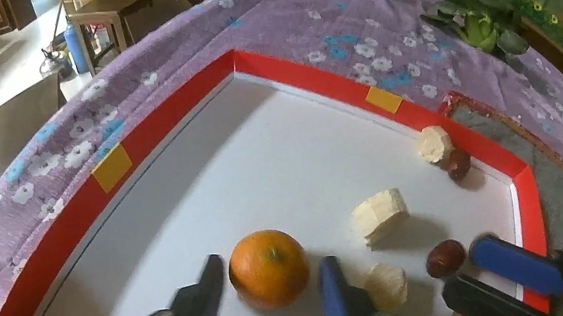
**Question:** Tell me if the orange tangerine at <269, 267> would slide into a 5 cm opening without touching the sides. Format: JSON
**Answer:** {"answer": true}

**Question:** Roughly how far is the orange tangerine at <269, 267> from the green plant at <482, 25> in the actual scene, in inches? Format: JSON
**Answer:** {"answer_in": 18.0}

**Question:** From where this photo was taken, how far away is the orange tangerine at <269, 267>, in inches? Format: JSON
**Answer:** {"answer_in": 4.1}

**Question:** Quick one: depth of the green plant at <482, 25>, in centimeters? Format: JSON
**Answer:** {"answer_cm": 28.7}

